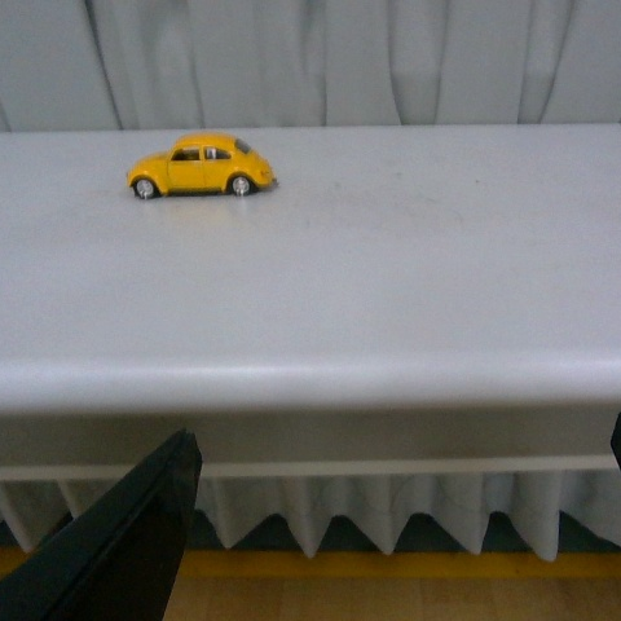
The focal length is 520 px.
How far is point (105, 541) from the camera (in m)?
0.070
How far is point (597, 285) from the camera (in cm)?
30.4
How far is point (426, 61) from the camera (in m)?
0.546
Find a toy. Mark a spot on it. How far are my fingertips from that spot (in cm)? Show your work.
Where the fingertips would meet: pixel (382, 432), depth ≈ 10.0 cm
Toy: pixel (205, 162), depth ≈ 42.9 cm
Ahead = object depth − fingertip depth = 42.9 − 10.0 = 32.9 cm
Right of the fingertips ≈ -12.2 cm
Down from the fingertips ≈ -15.1 cm
Distance = √(ahead² + right² + down²) = √(32.9² + (-12.2)² + (-15.1)²) = 38.2 cm
